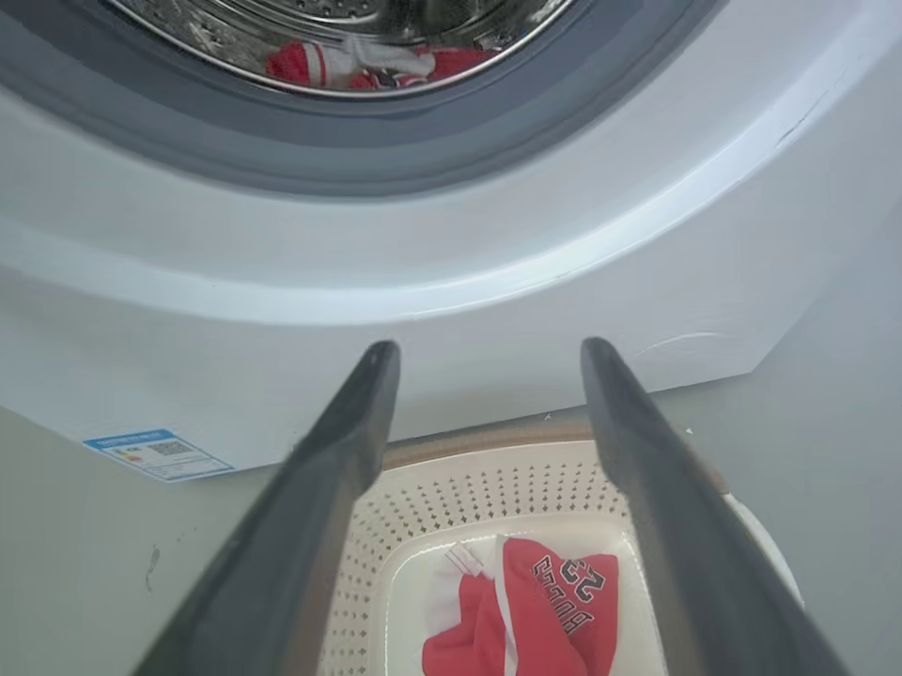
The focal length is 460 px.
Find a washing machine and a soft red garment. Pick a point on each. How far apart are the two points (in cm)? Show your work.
Washing machine: pixel (238, 186), depth ≈ 22.1 cm
Soft red garment: pixel (552, 594), depth ≈ 36.1 cm
Difference across the image ≈ 32.6 cm
Depth difference = 36.1 - 22.1 = 14.0 cm
Straight-line distance = sqrt(difference across the image^2 + depth difference^2) = sqrt(32.6^2 + 14.0^2) = 35.5 cm
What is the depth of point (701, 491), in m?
0.068
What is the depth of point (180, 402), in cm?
33.1
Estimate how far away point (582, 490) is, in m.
0.390
